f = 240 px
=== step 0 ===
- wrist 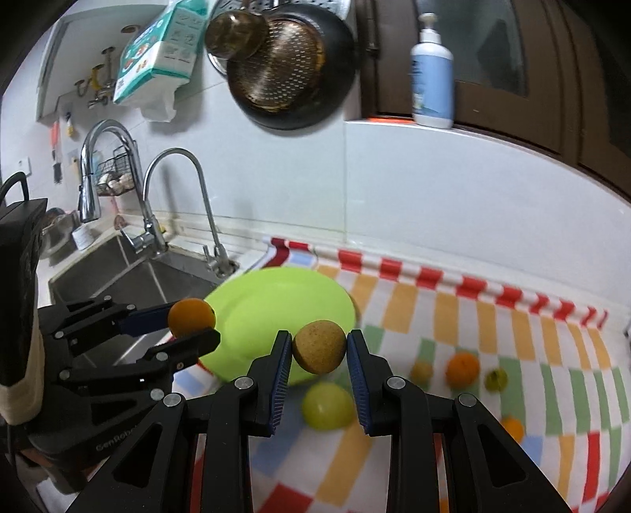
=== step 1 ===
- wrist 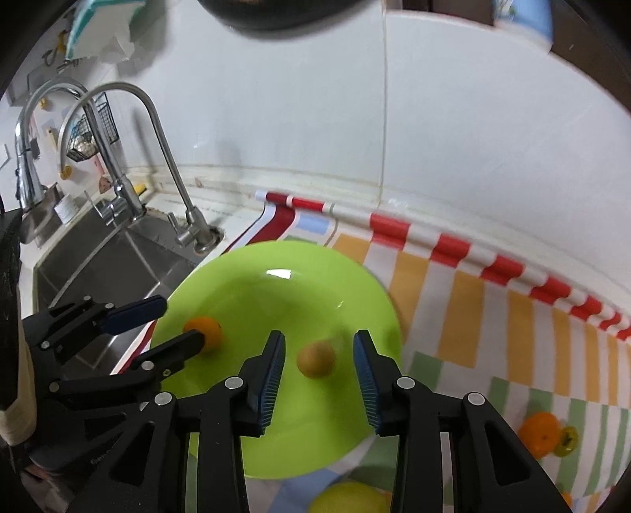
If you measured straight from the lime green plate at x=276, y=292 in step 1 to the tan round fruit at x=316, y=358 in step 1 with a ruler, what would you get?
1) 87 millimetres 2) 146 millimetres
1
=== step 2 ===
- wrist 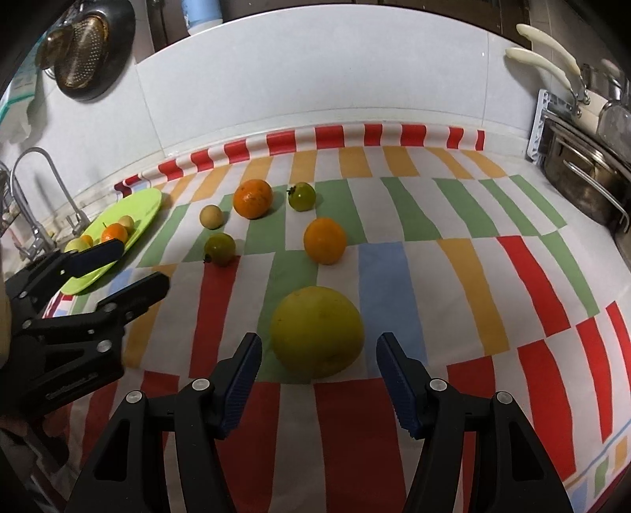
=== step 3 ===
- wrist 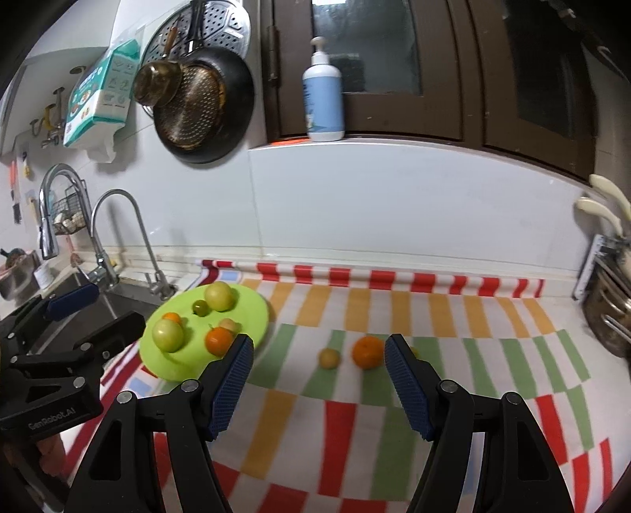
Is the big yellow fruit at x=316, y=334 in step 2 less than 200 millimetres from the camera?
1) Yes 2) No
1
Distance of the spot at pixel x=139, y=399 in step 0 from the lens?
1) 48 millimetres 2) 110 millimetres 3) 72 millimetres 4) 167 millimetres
3
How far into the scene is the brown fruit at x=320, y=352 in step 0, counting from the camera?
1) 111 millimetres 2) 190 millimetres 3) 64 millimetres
1
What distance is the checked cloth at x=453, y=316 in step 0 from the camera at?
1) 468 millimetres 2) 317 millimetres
2
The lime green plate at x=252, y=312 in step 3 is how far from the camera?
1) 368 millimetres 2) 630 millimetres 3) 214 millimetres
1
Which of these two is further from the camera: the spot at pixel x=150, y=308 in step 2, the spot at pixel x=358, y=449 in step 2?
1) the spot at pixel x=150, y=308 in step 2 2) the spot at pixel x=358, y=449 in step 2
1
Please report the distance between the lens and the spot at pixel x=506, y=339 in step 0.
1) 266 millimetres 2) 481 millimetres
1
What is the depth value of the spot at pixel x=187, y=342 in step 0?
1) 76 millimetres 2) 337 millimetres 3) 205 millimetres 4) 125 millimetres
4
